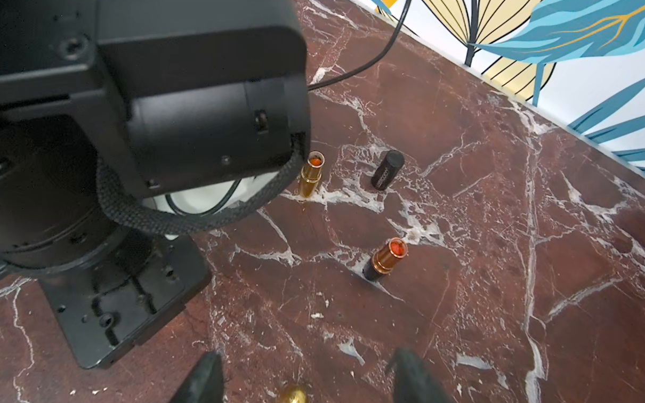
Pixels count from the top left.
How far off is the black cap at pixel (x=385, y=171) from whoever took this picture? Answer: Estimated at 14.7in.
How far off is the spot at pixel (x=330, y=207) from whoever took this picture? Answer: Estimated at 15.0in.
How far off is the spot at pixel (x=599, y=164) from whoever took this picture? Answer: Estimated at 19.4in.
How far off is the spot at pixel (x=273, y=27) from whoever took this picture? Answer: Estimated at 3.3in.
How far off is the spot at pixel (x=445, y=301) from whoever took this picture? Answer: Estimated at 14.4in.
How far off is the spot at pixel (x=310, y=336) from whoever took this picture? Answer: Estimated at 12.7in.
